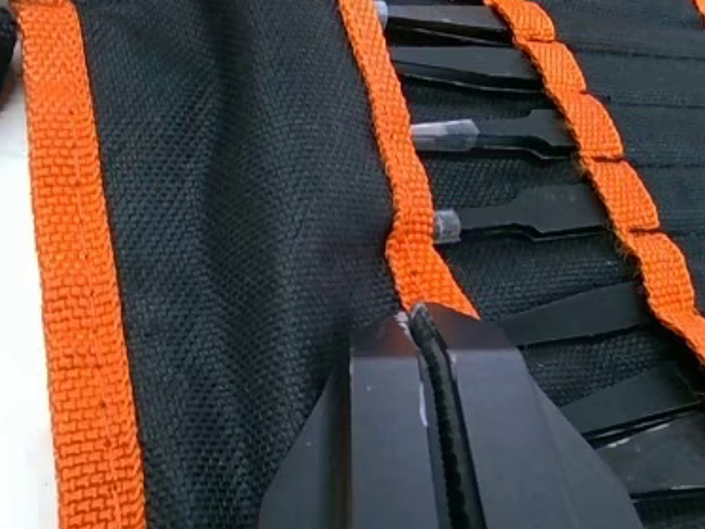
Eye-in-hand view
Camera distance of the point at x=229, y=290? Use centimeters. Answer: Looking through the camera, the point at x=229, y=290 is about 10.1 cm away.
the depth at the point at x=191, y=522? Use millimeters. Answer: The estimated depth of the point at x=191, y=522 from the camera is 85 mm.
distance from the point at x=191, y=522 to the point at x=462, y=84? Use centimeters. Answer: The Euclidean distance from the point at x=191, y=522 to the point at x=462, y=84 measures 9.2 cm.
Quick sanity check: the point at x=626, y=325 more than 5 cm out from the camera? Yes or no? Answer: yes
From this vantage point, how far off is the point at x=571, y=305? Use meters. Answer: Seen from the camera, the point at x=571, y=305 lies at a depth of 0.120 m.
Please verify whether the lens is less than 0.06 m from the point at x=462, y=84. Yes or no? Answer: no
